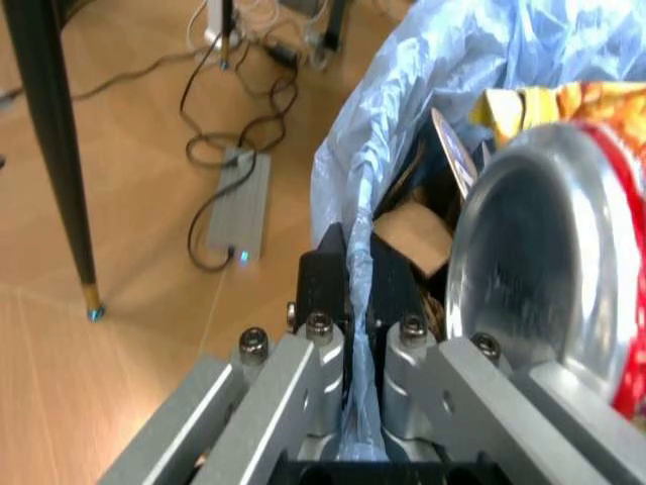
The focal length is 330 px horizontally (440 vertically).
what depth is pixel <289, 105> at
A. 187.8 centimeters
B. 116.2 centimeters
-> B
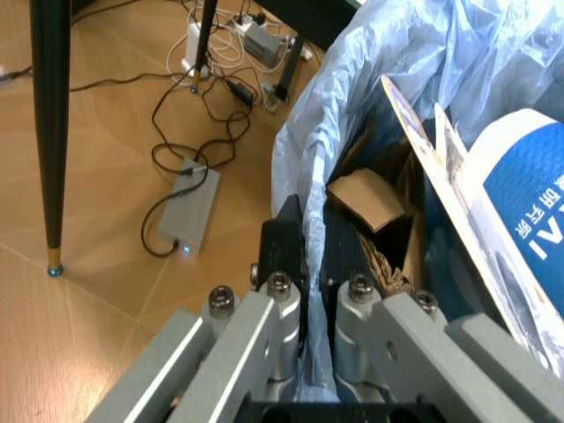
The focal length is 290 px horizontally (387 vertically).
what depth is pixel <173, 163> at
A. 48.8 centimeters
B. 104.0 centimeters
-> B
